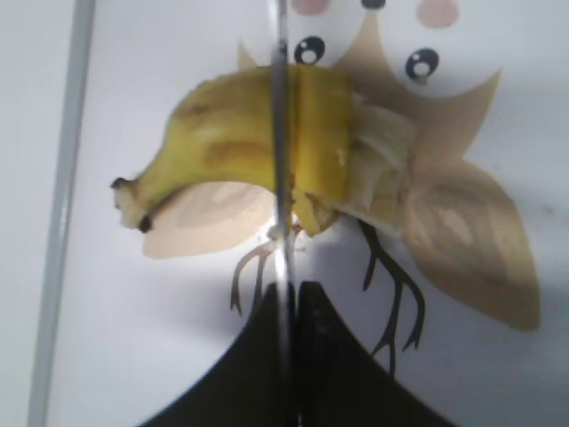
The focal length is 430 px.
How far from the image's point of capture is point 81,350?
0.525 ft

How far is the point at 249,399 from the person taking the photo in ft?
0.22

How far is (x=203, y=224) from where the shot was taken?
0.491 feet

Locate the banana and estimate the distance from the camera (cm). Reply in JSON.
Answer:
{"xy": [231, 141], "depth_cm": 11.6}

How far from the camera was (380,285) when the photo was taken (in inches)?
5.63

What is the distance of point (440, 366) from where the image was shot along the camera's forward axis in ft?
0.47

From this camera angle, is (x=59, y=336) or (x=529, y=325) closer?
(x=529, y=325)

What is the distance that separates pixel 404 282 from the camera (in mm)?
142

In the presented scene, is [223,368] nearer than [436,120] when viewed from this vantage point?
Yes

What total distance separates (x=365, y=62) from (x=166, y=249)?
0.09m

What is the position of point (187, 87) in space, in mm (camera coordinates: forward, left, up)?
(148, 34, 38)

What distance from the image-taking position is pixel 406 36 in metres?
0.14

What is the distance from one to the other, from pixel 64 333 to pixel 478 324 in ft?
0.47

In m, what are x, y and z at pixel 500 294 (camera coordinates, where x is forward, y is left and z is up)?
(0.138, -0.067, -0.030)

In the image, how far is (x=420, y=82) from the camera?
138 mm

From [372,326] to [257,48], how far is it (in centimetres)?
9.9

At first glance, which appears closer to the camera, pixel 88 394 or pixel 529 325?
pixel 529 325

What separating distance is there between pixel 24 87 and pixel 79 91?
0.074 feet
